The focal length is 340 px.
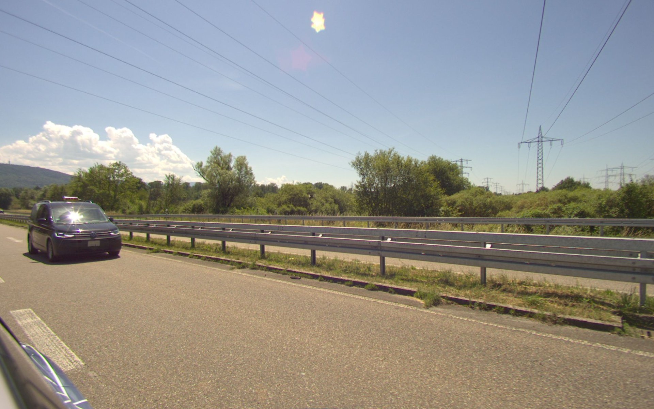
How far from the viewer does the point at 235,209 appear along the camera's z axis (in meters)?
53.2

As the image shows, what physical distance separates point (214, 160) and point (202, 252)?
46.6m

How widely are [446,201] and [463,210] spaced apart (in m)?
1.82

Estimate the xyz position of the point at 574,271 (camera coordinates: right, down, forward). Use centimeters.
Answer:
(349, 92, 470)

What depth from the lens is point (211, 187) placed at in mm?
51129

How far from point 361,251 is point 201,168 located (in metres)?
54.9

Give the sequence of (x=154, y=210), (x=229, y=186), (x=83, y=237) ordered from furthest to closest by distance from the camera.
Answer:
(x=154, y=210) → (x=229, y=186) → (x=83, y=237)

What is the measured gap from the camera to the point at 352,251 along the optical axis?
709 cm

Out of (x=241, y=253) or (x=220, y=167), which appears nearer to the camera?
(x=241, y=253)

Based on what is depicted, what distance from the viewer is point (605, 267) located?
4535 millimetres

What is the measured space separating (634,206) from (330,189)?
34877 millimetres

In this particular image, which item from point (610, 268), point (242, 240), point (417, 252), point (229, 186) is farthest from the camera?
point (229, 186)

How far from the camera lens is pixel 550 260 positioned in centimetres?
495

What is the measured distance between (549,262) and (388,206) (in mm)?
27815

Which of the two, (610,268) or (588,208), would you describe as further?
(588,208)

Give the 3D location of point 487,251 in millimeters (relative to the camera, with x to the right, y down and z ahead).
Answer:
(2628, 742, 5399)

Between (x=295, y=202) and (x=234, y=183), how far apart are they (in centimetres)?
1114

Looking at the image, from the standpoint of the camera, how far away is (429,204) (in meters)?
30.9

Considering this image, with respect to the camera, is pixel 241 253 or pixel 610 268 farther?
pixel 241 253

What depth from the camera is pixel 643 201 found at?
20.5 m

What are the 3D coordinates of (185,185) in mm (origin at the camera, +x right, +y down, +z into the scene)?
(-27621, -3496, 68802)

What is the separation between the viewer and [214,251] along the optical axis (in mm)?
11683

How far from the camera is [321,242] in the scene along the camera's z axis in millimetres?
7741
